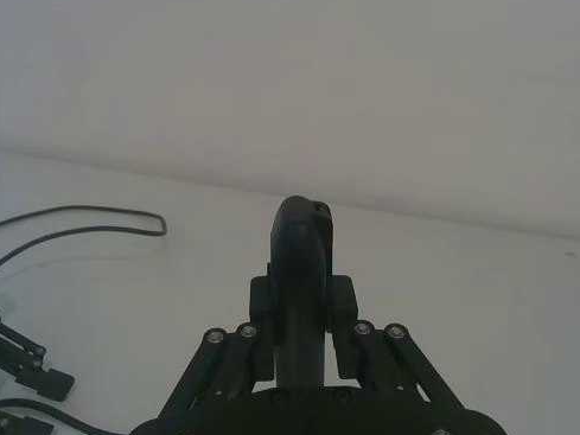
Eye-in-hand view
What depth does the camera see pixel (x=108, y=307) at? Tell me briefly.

Looking through the camera, pixel (x=108, y=307) is about 0.429 meters away.

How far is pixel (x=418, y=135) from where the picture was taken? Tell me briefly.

Pixel (x=418, y=135) appears at a camera distance of 0.581 meters.

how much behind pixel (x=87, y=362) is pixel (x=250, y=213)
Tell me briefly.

The depth of pixel (x=250, y=213) exceeds that of pixel (x=87, y=362) by 0.231 meters.

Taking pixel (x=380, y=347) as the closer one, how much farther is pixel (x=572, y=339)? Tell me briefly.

The difference in camera distance, pixel (x=572, y=339) minus pixel (x=380, y=347), is 0.269 meters.

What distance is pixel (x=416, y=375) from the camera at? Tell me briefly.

From the lens, pixel (x=416, y=375) is about 0.137 meters away.

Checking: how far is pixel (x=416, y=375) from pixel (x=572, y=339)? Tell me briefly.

The estimated distance from pixel (x=572, y=339) to pixel (x=416, y=375) is 0.355 meters.

